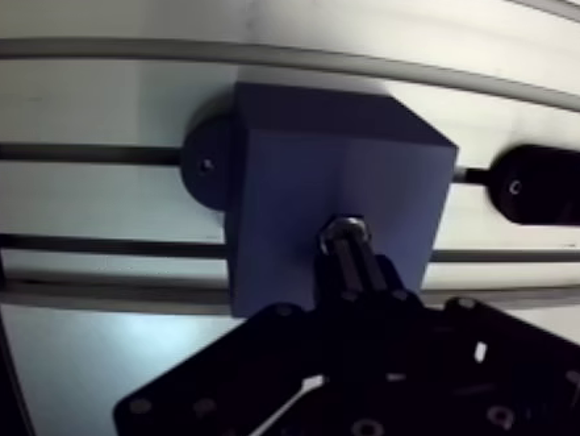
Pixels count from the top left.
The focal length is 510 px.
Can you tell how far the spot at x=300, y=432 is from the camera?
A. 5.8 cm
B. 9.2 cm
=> B. 9.2 cm
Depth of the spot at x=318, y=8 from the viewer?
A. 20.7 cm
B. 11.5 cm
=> A. 20.7 cm
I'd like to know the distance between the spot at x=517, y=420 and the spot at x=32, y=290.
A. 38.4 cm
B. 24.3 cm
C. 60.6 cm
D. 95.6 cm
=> B. 24.3 cm
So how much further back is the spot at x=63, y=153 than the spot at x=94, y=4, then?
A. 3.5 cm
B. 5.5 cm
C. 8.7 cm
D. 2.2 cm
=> A. 3.5 cm
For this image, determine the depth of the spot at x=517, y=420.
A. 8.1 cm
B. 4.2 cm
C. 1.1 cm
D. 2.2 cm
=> A. 8.1 cm
